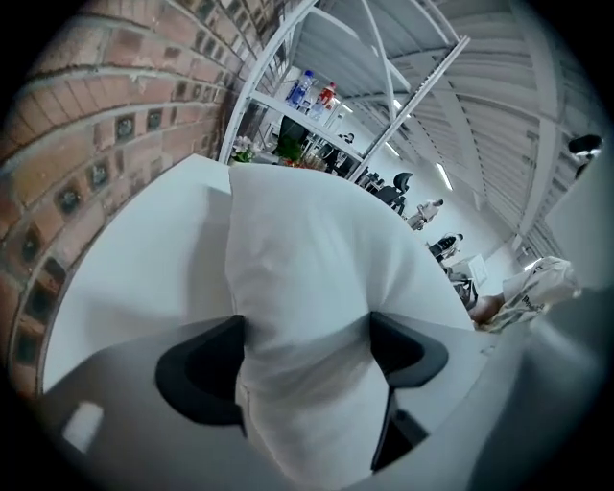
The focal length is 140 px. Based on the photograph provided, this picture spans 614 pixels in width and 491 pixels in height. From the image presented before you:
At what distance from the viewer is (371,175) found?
539.3 cm

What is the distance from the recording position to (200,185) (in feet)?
1.031

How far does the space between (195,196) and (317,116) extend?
25.97 inches

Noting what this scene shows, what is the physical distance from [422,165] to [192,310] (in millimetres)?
5842

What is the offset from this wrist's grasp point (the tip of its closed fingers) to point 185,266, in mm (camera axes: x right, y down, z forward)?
(-206, -18, 85)

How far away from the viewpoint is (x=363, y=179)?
18.398 feet

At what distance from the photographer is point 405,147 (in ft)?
12.540

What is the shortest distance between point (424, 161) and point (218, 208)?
5.779 meters

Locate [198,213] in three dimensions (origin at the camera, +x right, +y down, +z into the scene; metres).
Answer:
(-0.234, -0.067, 0.266)

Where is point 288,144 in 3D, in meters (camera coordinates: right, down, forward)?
(-0.129, -0.711, 0.899)

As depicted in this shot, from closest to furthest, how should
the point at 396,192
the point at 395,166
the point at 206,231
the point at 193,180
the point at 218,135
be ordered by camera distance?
the point at 206,231
the point at 193,180
the point at 218,135
the point at 396,192
the point at 395,166

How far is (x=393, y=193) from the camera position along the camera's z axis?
1060 mm

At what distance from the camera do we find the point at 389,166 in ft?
14.991

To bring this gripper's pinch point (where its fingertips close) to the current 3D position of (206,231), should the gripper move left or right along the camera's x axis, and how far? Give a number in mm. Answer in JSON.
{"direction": "left", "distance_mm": 206}

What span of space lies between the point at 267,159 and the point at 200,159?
0.672 m

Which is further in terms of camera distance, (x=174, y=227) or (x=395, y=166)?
(x=395, y=166)

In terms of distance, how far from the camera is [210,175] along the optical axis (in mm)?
361

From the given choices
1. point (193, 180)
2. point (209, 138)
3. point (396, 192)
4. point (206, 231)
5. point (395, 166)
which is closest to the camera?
point (206, 231)

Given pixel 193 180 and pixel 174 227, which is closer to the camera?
pixel 174 227

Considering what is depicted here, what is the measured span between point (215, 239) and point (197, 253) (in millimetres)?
47

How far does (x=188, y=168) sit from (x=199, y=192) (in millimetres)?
126

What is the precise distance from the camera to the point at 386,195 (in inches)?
43.76

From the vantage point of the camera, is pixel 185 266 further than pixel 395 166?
No

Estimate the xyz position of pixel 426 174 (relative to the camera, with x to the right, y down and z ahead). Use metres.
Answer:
(3.755, -2.213, 3.492)

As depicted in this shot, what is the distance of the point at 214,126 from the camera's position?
16.47 inches

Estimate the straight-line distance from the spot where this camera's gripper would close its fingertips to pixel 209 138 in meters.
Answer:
0.707
